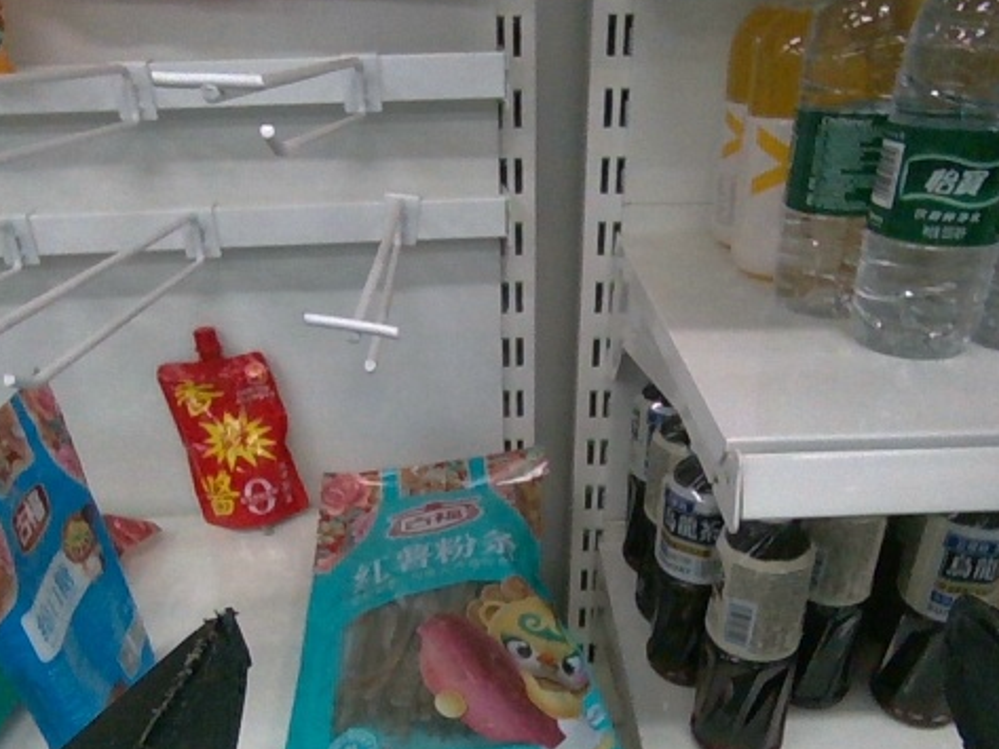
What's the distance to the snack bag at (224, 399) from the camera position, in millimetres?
706 mm.
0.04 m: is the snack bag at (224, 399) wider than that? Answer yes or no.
Yes.
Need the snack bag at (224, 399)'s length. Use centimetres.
18.0 cm.
